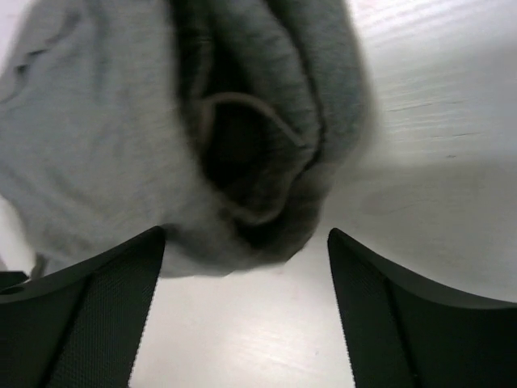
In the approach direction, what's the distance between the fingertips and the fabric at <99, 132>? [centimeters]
11.2
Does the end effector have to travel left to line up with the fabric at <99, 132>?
Yep.
